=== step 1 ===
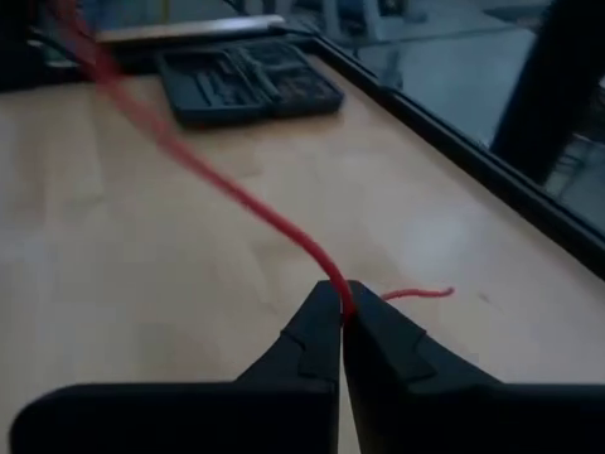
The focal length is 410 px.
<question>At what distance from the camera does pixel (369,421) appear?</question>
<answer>0.08 m</answer>
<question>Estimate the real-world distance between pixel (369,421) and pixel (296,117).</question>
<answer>0.39 m</answer>
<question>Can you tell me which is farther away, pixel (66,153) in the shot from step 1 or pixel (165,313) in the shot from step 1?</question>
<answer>pixel (66,153) in the shot from step 1</answer>
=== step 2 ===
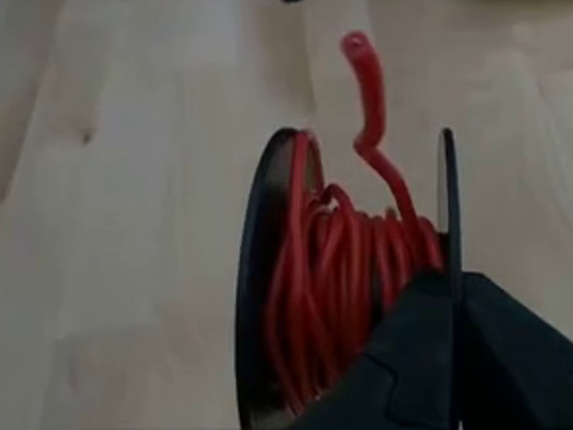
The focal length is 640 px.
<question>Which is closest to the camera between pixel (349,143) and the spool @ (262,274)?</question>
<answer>the spool @ (262,274)</answer>
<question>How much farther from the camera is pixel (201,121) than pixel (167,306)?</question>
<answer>0.08 m</answer>
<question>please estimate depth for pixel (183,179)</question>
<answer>0.36 m</answer>
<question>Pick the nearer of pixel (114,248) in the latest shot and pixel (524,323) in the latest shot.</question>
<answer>pixel (524,323) in the latest shot</answer>
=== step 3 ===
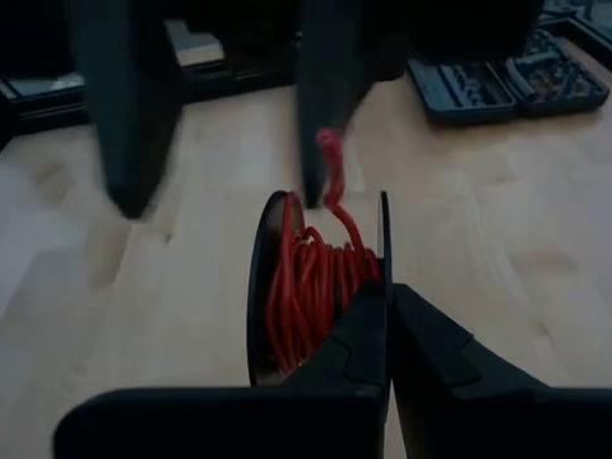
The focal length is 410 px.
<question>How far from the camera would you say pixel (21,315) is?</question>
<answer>0.34 m</answer>
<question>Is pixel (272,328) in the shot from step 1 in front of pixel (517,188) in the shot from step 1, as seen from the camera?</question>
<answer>yep</answer>
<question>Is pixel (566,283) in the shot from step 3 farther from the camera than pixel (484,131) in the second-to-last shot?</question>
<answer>nope</answer>
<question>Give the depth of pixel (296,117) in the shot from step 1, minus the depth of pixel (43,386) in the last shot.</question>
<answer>0.14 m</answer>
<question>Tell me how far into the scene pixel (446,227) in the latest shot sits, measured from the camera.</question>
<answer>0.32 m</answer>
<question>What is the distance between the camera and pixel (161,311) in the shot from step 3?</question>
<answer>0.31 m</answer>
